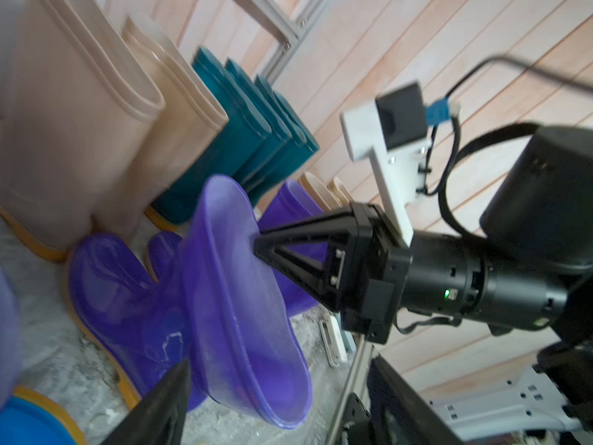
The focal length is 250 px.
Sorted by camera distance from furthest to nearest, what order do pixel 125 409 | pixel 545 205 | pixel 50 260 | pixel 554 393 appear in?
1. pixel 554 393
2. pixel 50 260
3. pixel 125 409
4. pixel 545 205

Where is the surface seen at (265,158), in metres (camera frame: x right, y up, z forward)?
(-0.055, 0.104, 0.434)

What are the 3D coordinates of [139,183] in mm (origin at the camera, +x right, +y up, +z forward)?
(-193, 44, 293)

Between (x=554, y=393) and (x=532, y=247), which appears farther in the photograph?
(x=554, y=393)

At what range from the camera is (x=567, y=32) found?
51.1 centimetres

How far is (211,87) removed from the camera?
1.190ft

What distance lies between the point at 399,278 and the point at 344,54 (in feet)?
2.195

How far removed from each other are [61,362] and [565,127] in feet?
1.528

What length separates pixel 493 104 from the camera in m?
0.572

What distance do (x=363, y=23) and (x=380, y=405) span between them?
757mm

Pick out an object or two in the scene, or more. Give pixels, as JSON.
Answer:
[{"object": "held boot", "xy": [238, 309]}]

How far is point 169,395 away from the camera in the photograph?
2.86 inches

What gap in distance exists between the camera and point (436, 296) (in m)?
0.165

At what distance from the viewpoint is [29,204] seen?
0.859ft

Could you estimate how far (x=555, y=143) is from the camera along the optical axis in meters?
0.139

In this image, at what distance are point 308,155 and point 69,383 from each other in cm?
49.1

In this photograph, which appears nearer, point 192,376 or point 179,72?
point 192,376

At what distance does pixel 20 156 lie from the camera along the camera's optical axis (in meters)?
0.241
